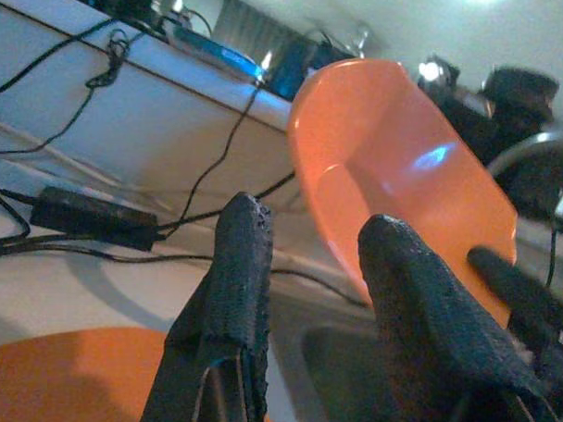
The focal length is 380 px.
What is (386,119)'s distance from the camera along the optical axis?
271mm

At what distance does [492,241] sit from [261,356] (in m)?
0.253

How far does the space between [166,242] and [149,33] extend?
0.803ft

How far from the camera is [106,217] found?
42.2 cm

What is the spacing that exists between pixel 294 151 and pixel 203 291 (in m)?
0.110

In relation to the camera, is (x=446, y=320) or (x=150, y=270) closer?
(x=446, y=320)

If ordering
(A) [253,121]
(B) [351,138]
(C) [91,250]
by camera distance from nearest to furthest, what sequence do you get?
(B) [351,138], (C) [91,250], (A) [253,121]

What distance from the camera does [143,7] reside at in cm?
42.7

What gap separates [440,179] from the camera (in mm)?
285

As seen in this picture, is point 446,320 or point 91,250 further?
point 91,250

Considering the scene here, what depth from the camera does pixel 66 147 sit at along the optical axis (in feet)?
1.430

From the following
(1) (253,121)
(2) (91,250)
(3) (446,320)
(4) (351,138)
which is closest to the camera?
(3) (446,320)

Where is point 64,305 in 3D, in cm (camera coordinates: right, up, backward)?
(-17.5, -7.7, -30.3)

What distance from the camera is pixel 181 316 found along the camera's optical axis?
0.069 metres

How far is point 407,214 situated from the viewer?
0.278 m

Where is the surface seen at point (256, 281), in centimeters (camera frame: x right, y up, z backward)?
(-0.5, -1.4, -7.2)

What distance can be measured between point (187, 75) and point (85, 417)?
1.161ft

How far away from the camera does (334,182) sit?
256mm

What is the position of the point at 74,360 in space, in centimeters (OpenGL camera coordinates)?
(-12.9, -9.3, -23.4)

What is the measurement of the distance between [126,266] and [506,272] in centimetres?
35.0

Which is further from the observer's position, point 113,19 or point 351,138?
point 113,19

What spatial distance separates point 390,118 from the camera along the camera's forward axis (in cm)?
27.2

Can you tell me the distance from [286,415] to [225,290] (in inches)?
10.80
